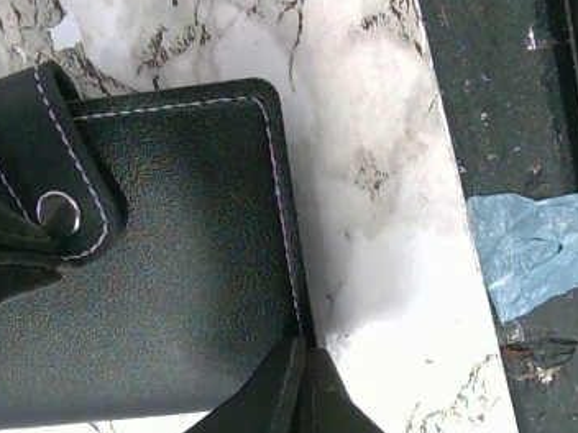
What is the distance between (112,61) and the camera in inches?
5.68

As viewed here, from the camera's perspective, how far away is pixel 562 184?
0.512 feet

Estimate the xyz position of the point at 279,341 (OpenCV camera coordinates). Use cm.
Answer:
(-0.2, 2.8, 14.3)

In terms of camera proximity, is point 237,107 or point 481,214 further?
point 481,214

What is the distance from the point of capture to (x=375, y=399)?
6.41 inches

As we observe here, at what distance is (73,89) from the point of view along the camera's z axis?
0.145m

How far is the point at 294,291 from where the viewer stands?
0.465 feet

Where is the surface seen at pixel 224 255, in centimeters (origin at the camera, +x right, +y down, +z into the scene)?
(-1.4, 0.9, 14.1)

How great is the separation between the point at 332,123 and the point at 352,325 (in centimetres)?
5.0

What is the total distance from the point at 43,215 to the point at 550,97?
117 mm

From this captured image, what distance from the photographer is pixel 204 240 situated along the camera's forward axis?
14.1 cm

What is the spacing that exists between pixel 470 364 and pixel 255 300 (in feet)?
0.189

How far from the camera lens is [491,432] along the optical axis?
0.162 m

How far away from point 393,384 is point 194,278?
59 millimetres

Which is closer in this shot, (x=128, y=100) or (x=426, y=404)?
(x=128, y=100)

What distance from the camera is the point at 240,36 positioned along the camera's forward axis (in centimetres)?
13.9

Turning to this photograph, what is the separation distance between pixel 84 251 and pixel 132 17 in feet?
0.165

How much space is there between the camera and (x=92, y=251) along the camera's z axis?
0.141 m

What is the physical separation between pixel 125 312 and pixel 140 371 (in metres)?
0.015

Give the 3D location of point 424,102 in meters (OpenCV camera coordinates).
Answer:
(0.029, -0.024, 0.138)

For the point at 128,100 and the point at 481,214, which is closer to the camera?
the point at 128,100
